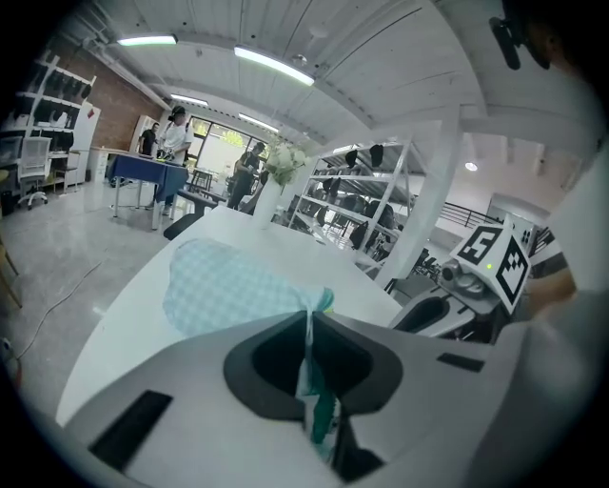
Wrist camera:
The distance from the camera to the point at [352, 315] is 26.0 centimeters.
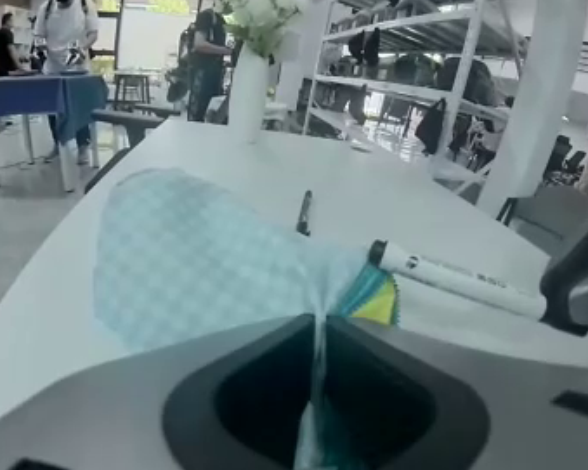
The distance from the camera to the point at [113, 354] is 12.9 centimeters.
